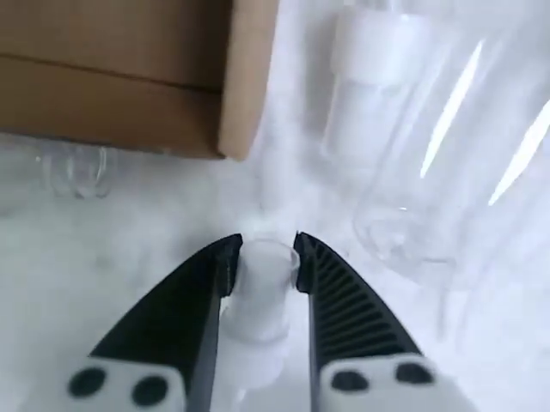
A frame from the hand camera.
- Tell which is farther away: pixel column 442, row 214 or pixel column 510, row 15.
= pixel column 442, row 214
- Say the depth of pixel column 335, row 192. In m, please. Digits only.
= 0.151
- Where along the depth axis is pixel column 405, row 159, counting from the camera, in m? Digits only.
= 0.146
